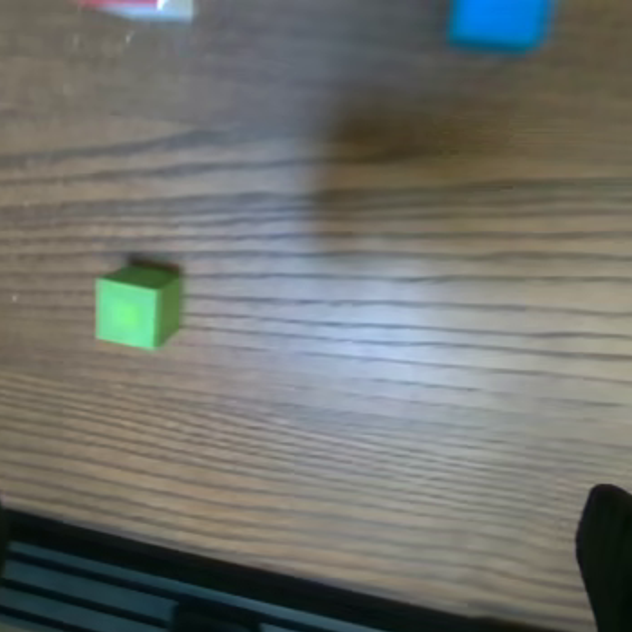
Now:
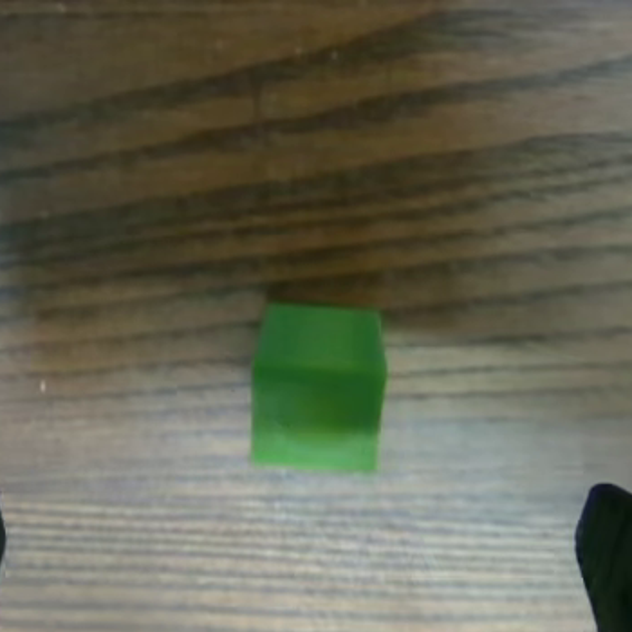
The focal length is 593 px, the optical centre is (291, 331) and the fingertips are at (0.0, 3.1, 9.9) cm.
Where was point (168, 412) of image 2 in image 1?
[76, 321]
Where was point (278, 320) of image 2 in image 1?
[128, 273]
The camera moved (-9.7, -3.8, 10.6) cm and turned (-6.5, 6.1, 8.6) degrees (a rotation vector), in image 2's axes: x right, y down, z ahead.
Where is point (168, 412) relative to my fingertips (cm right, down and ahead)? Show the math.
Match in image 1: (76, 321)
Lens distortion: small
Without the rotation = (76, 321) rotated by (6.5, -6.1, -8.6) degrees = (-4, 290)
Disparity in x = -4 - 168 = -172 px
Pixels from centre = -4 - 291 = -295 px
Depth = (focal length * move right - pixels from centre * move ahead) / disparity = (593 * (-9.7) - (-295) * 10.6) / (-172) = (-5752.1 - (-3127)) / (-172) = -2625.1 / (-172) = 15.3 cm
Right of the camera = (x - centre x) * depth / focal length = (168 - 291) * 15.3 / 593 = -3.2 cm
Down from the camera = (y - centre y) * depth / focal length = (412 - 331) * 15.3 / 593 = 2.1 cm
From the fingertips = (right, down, depth) - fingertips = (-3.2, 2.1, 15.3) - (0.0, 3.1, 9.9) = (-3.2, -1.0, 5.4) cm
Between the fingers? no
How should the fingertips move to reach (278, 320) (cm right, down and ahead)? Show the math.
Match in image 1: (128, 273)
Lens distortion: small
Without the rotation = (128, 273) rotated by (6.5, -6.1, -8.6) degrees = (42, 232)
Disparity in x = 42 - 278 = -236 px
Pixels from centre = 42 - 291 = -249 px
Depth = (focal length * move right - pixels from centre * move ahead) / disparity = (593 * (-9.7) - (-249) * 10.6) / (-236) = (-5752.1 - (-2639.4)) / (-236) = -3112.7 / (-236) = 13.2 cm
Right of the camera = (x - centre x) * depth / focal length = (278 - 291) * 13.2 / 593 = -0.3 cm
Down from the camera = (y - centre y) * depth / focal length = (320 - 331) * 13.2 / 593 = -0.2 cm
From the fingertips = (right, down, depth) - fingertips = (-0.3, -0.2, 13.2) - (0.0, 3.1, 9.9) = (-0.3, -3.3, 3.3) cm
Between the fingers? no
